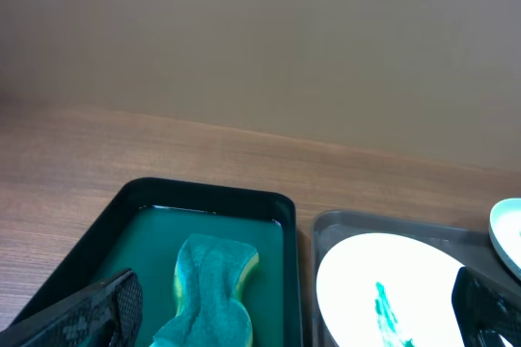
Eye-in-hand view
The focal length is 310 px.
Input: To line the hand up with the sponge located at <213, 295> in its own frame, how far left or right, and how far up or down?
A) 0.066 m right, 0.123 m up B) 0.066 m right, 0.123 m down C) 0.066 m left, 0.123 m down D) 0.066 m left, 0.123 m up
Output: C
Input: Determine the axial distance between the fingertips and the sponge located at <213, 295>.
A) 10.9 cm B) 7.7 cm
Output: A
